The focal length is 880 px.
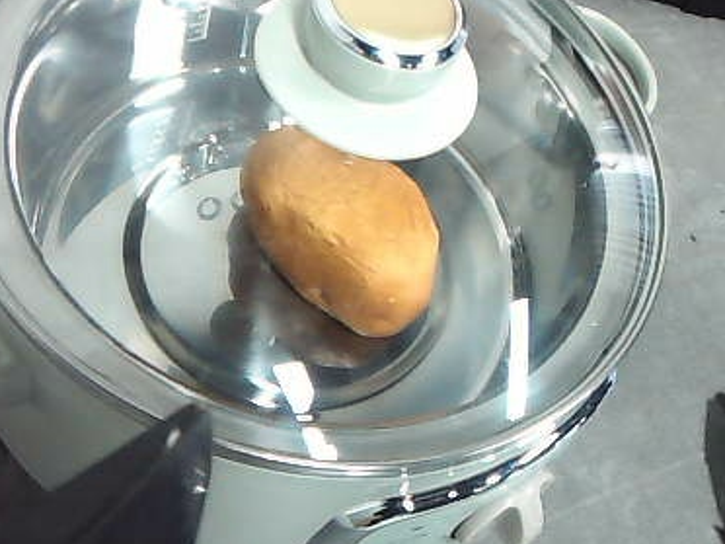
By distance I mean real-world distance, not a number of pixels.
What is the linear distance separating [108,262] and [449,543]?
0.17 meters

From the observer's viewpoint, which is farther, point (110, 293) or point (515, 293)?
point (515, 293)

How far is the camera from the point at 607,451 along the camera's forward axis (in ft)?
1.39

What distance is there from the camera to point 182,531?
0.12m

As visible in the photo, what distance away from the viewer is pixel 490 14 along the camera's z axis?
36.6 cm

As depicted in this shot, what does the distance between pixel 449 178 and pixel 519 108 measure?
5.3cm

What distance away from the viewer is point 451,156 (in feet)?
1.38

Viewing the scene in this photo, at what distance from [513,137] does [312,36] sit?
0.523 feet

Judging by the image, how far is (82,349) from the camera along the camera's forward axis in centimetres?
24.6

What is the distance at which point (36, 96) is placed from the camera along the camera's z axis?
1.010 feet

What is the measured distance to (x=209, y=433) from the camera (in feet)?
0.42

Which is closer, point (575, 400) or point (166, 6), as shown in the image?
point (575, 400)

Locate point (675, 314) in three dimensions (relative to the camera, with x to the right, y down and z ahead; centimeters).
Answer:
(17.2, 2.4, 47.4)

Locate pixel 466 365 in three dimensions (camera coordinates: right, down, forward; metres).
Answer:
(0.045, 0.041, 0.385)

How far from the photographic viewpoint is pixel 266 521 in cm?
27.0

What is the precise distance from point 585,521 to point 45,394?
25.1 centimetres

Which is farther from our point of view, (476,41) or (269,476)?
(476,41)
